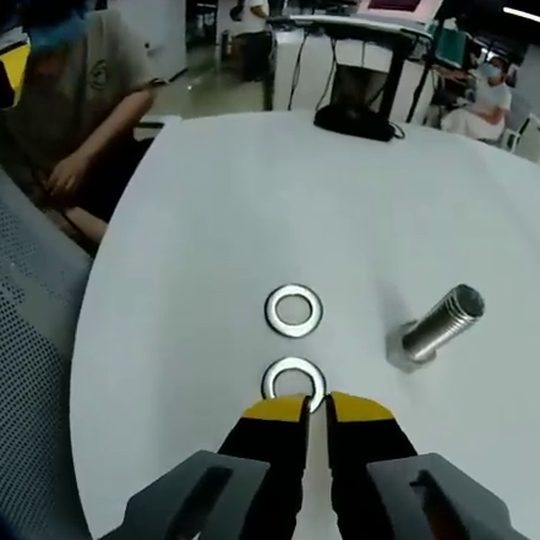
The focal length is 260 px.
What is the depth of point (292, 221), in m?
0.208
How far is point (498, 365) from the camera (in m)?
0.152
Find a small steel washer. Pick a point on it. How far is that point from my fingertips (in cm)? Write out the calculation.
Where the fingertips would meet: pixel (331, 383), depth ~ 12.8 cm
Small steel washer: pixel (295, 332), depth ~ 15.5 cm
Ahead = object depth - fingertip depth = 15.5 - 12.8 = 2.7 cm
Right of the fingertips ~ -2.0 cm
Down from the fingertips ~ -2.2 cm
Straight-line distance = sqrt(ahead**2 + right**2 + down**2) = sqrt(2.7**2 + (-2.0)**2 + (-2.2)**2) = 4.0 cm
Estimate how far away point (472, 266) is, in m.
0.204
